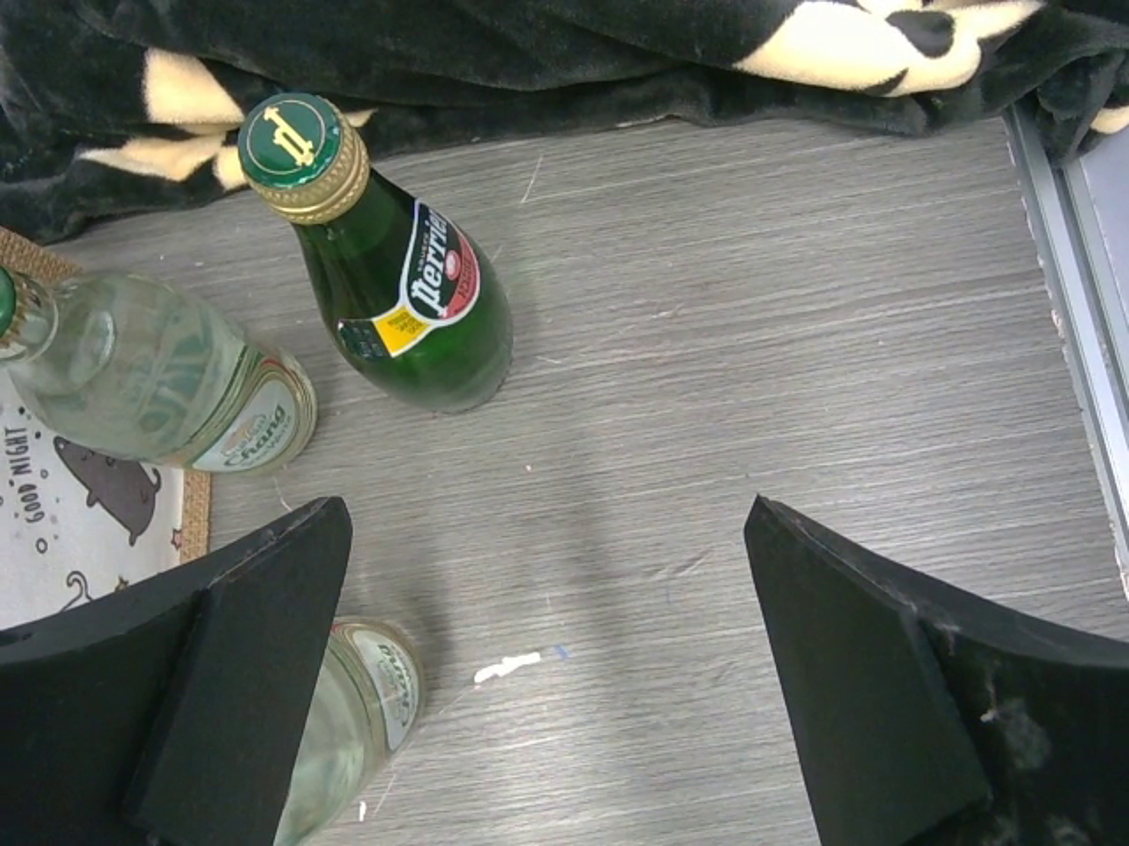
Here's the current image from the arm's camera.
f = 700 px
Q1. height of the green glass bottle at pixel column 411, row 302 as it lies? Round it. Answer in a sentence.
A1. The green glass bottle at pixel column 411, row 302 stands 0.19 metres high.

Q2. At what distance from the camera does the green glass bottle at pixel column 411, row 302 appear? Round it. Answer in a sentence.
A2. The picture puts the green glass bottle at pixel column 411, row 302 at a depth of 0.22 metres.

